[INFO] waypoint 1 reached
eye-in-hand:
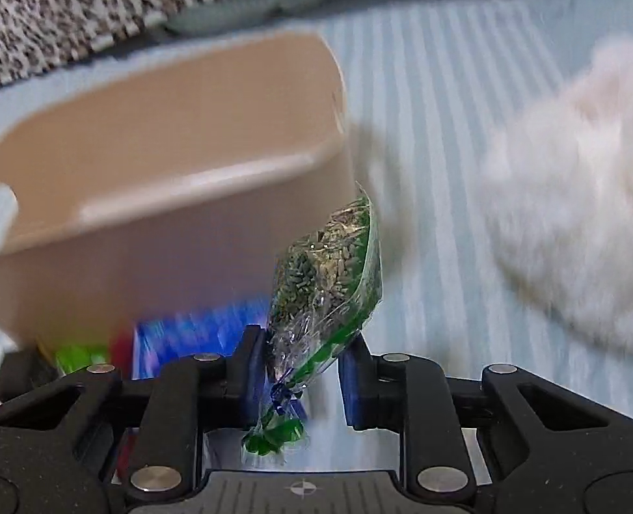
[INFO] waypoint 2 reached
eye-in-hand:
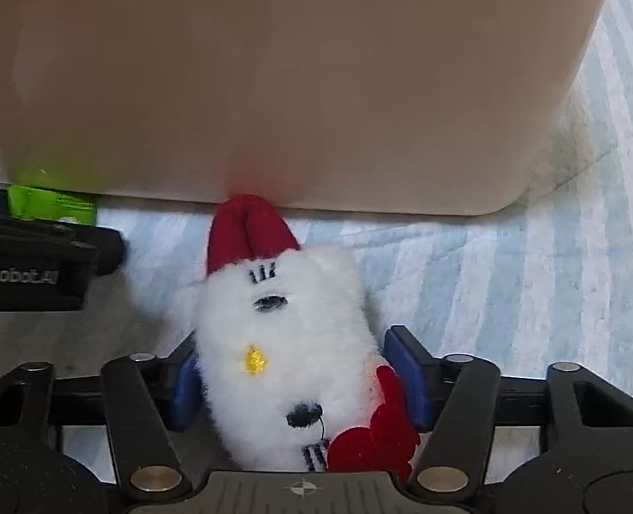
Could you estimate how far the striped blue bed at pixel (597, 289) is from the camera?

The camera is 16.7 centimeters from the striped blue bed at pixel (597, 289).

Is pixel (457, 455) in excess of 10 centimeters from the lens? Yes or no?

no

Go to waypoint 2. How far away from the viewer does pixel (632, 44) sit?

I'd estimate 27.2 centimeters.

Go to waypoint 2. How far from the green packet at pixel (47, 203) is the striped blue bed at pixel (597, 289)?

Roughly 23.1 centimeters in a straight line.

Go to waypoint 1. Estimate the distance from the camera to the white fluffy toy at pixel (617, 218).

Roughly 20.7 centimeters.

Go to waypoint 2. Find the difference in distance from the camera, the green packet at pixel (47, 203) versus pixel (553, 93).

Around 5.3 centimeters deeper.

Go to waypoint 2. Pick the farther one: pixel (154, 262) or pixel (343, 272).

Pixel (154, 262) is further away.

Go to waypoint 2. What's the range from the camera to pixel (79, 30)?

Depth: 12.0 centimeters.

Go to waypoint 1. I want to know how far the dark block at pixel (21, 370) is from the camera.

Roughly 28.3 centimeters.

